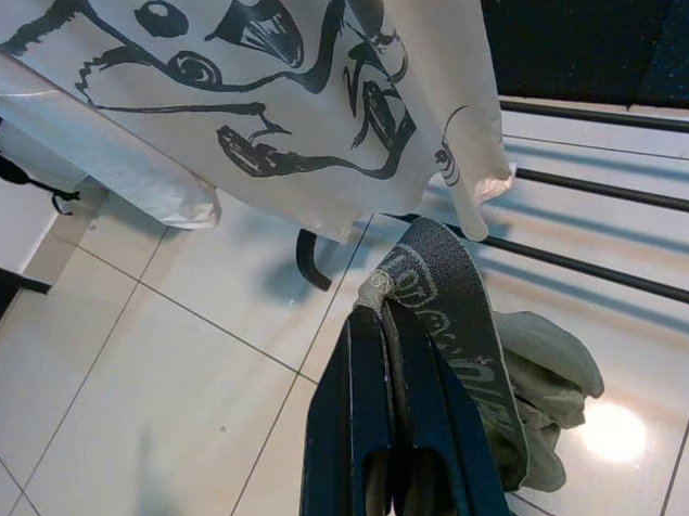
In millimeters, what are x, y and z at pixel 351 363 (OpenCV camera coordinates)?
(1, 20, 83)

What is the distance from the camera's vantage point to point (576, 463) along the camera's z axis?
594mm

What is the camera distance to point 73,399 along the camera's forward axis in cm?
108.3

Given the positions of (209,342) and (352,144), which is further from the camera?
(209,342)

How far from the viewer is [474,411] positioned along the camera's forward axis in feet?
0.254

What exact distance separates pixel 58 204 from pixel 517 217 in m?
1.217

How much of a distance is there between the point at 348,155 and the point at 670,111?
0.586 meters

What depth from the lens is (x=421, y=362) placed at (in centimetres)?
8.3

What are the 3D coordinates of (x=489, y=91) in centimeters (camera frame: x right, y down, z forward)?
(14.2, -16.3, 42.6)

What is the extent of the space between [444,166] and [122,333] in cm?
97.7

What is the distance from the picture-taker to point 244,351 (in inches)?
36.01

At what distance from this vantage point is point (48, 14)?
0.317m

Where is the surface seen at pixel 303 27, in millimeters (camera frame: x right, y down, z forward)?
(-34, -190, 357)

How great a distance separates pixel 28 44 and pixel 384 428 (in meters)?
0.403

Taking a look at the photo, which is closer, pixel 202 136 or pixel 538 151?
pixel 202 136

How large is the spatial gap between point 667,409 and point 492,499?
674mm

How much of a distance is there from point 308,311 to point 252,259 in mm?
205

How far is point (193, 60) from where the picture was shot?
37.1 cm

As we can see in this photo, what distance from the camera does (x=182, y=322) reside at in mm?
1017

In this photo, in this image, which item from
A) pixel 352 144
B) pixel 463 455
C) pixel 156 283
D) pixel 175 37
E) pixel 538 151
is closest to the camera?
pixel 463 455

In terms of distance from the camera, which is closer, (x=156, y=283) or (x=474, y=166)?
(x=474, y=166)

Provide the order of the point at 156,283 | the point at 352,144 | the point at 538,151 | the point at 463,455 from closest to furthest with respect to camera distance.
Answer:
the point at 463,455, the point at 352,144, the point at 538,151, the point at 156,283

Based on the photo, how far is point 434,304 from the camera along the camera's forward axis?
0.117m
